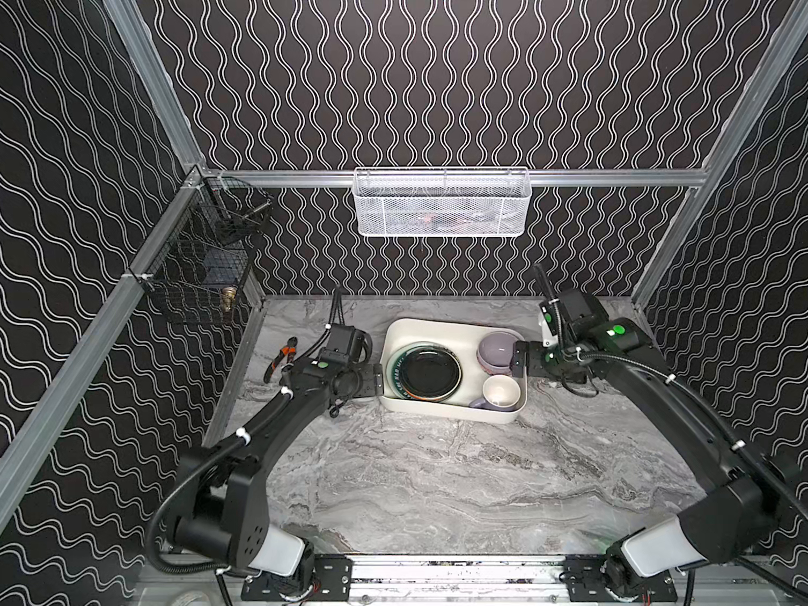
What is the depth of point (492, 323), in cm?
117.7
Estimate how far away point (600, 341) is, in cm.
53.9
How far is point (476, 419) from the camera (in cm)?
97.3
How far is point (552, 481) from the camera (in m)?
0.882
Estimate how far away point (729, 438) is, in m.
0.444
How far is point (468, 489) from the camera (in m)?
0.865
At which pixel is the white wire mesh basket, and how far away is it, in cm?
(491, 206), 96.3 cm
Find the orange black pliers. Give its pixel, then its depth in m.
(292, 340), 1.112 m
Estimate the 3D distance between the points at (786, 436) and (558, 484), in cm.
42.5
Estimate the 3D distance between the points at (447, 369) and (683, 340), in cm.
63.7
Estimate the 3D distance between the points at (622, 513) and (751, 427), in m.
0.313
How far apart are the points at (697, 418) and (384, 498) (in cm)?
61.7
